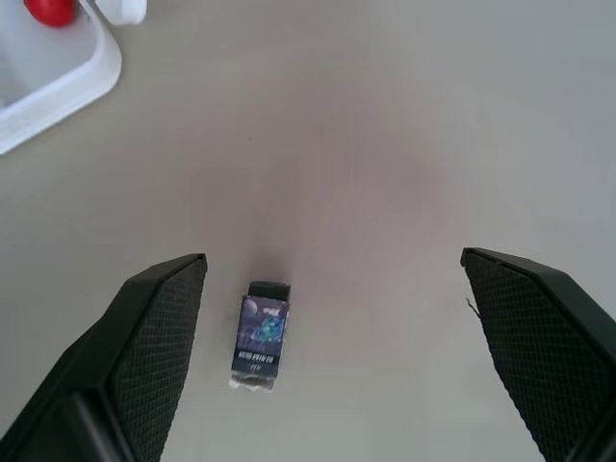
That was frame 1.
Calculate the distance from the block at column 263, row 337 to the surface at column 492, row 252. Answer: 3.3 inches
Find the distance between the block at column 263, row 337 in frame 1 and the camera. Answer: 5.5 inches
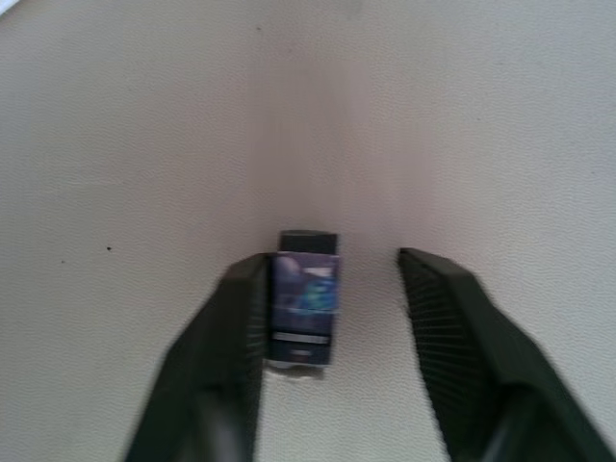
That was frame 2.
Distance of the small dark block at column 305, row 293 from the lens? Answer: 3.5 inches
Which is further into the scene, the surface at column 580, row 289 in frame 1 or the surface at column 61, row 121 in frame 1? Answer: the surface at column 61, row 121 in frame 1
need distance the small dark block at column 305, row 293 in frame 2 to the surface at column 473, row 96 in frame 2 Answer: 2.8 inches
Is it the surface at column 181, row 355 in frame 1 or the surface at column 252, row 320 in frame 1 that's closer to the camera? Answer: the surface at column 181, row 355 in frame 1
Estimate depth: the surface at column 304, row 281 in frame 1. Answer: 6.2 inches
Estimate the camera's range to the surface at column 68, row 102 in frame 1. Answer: 6.8 inches
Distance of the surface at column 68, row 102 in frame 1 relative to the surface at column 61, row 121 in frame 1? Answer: 0.5 inches
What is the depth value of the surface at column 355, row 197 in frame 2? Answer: 4.0 inches
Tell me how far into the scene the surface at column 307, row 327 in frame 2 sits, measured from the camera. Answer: 3.6 inches
